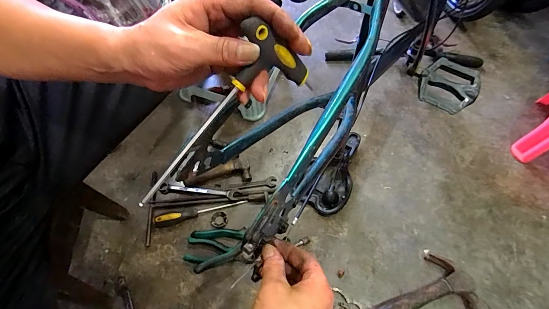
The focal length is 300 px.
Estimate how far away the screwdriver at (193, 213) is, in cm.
73.6
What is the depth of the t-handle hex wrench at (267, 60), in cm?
29.4
